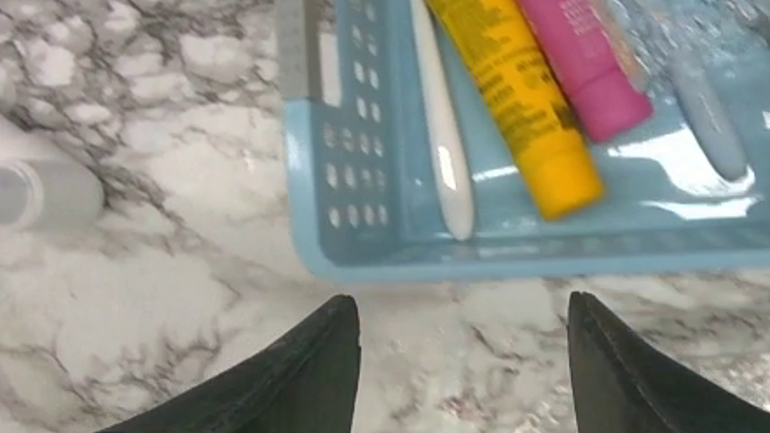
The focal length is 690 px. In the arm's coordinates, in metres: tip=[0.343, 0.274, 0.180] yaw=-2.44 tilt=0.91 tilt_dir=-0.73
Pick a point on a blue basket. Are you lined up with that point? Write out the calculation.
Blue basket: pixel (318, 149)
Where the gripper would land if lowered vertically: (543, 277)
Error right in the image ≈ -0.070 m
Error up in the image ≈ 0.050 m
Image right, in the arm's axes = (cos(yaw), sin(yaw)) = (cos(-2.44), sin(-2.44)) = (-0.764, -0.645)
Image up, in the arm's axes = (-sin(yaw), cos(yaw)) = (0.645, -0.764)
Move = error right * image right + error up * image up = -0.070 * (-0.764, -0.645) + 0.050 * (0.645, -0.764) = (0.086, 0.007) m
Goal = tip + move = (0.343, 0.274) + (0.086, 0.007) = (0.429, 0.281) m
Length of the move = sqrt(0.086^2 + 0.007^2) = 0.086 m
Lined up (within 0.02 m)? 0.086 >= 0.02, so no
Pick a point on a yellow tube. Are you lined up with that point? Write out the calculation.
Yellow tube: pixel (501, 61)
Where the gripper would land if lowered vertically: (543, 277)
Error right in the image ≈ -0.012 m
Error up in the image ≈ 0.090 m
Image right, in the arm's axes = (cos(yaw), sin(yaw)) = (cos(-2.44), sin(-2.44)) = (-0.764, -0.645)
Image up, in the arm's axes = (-sin(yaw), cos(yaw)) = (0.645, -0.764)
Move = error right * image right + error up * image up = -0.012 * (-0.764, -0.645) + 0.090 * (0.645, -0.764) = (0.067, -0.061) m
Goal = tip + move = (0.343, 0.274) + (0.067, -0.061) = (0.410, 0.213) m
Length of the move = sqrt(0.067^2 + (-0.061)^2) = 0.091 m
Lined up (within 0.02 m)? 0.091 >= 0.02, so no
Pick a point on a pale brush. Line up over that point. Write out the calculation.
Pale brush: pixel (432, 61)
Where the gripper would land if lowered vertically: (543, 277)
Error right in the image ≈ -0.046 m
Error up in the image ≈ 0.097 m
Image right, in the arm's axes = (cos(yaw), sin(yaw)) = (cos(-2.44), sin(-2.44)) = (-0.764, -0.645)
Image up, in the arm's axes = (-sin(yaw), cos(yaw)) = (0.645, -0.764)
Move = error right * image right + error up * image up = -0.046 * (-0.764, -0.645) + 0.097 * (0.645, -0.764) = (0.098, -0.044) m
Goal = tip + move = (0.343, 0.274) + (0.098, -0.044) = (0.441, 0.230) m
Length of the move = sqrt(0.098^2 + (-0.044)^2) = 0.107 m
Already lined up (within 0.02 m)? 0.107 >= 0.02, so no
